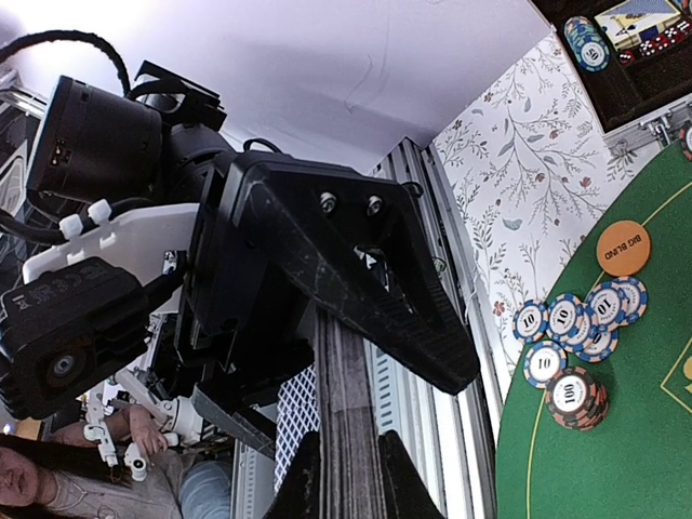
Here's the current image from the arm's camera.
Input: Estimate how far the orange disc sits to the left or right of the gripper tips. Use millimeters. Answer in a sentence.
Output: To be in line with the orange disc, the fingertips should slide 218 mm to the right.
Input: How far does the hand need to go straight ahead to be even with the orange disc in millimeters? Answer in a sentence.
Output: Measured along the approach axis, the fingertips are short of the orange disc by 153 mm.
